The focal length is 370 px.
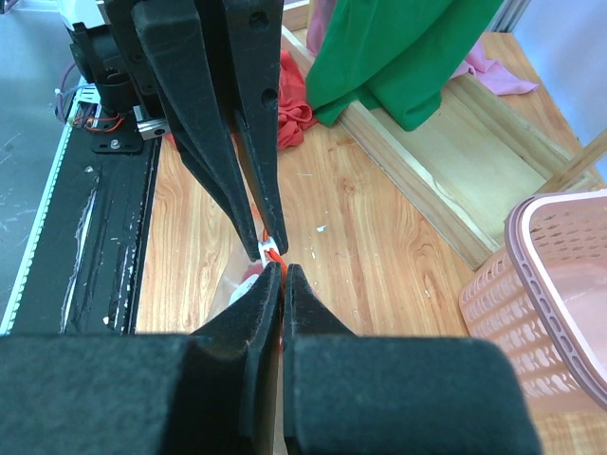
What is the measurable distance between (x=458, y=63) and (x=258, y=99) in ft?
1.721

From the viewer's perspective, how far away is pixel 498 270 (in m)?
0.362

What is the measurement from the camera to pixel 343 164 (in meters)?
0.566

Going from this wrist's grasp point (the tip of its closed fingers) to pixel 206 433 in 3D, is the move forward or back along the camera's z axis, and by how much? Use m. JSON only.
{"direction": "back", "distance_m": 0.107}

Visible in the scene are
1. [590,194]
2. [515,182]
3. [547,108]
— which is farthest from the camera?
[547,108]

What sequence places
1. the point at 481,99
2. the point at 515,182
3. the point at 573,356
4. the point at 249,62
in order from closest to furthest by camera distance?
the point at 249,62, the point at 573,356, the point at 515,182, the point at 481,99

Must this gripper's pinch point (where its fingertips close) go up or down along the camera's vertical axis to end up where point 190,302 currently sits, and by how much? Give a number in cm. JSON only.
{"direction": "down", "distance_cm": 7.2}

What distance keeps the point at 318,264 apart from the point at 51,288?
0.317 meters

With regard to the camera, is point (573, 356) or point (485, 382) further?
point (573, 356)

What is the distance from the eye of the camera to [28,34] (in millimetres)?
648

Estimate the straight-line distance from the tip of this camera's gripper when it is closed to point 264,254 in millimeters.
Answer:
44

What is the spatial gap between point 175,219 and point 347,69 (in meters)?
0.304

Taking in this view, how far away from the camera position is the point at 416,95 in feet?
1.913

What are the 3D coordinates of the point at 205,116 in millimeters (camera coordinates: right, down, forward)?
(-40, -46, 154)

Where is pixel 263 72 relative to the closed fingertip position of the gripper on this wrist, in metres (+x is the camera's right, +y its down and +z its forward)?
(-0.009, -0.082, 0.002)

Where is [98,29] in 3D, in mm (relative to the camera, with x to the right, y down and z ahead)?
(-243, -234, 438)

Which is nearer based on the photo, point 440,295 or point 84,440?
point 84,440

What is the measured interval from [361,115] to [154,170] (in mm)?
314

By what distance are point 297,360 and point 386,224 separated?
50.0 cm

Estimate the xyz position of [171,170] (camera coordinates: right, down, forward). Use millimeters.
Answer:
(-186, -79, 530)

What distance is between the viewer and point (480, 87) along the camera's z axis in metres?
0.616

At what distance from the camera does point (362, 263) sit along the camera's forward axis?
0.483 m

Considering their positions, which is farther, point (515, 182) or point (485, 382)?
point (515, 182)

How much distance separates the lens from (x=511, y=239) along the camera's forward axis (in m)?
0.314

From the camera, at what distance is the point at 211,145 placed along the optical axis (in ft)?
0.532

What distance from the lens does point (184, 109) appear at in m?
0.149
